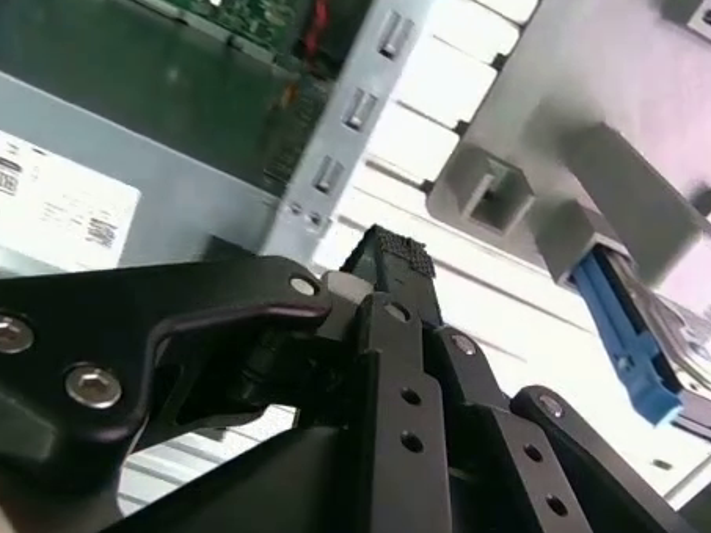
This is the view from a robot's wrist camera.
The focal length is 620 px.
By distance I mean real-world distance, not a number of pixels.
From the point at x=313, y=281, how far is the point at x=148, y=163?
Around 11.1 centimetres.
The point at x=30, y=3 and the point at x=424, y=221: distance?
Best guess: 23.0 centimetres.
From this vantage point, how far off is the point at x=424, y=221?
38.2 centimetres, roughly.
What distance separates the point at x=148, y=163 from the camera?
About 20.5 centimetres from the camera.
Going by depth from the camera, is the point at x=313, y=281 the nearer one relative to the point at x=455, y=127?
yes
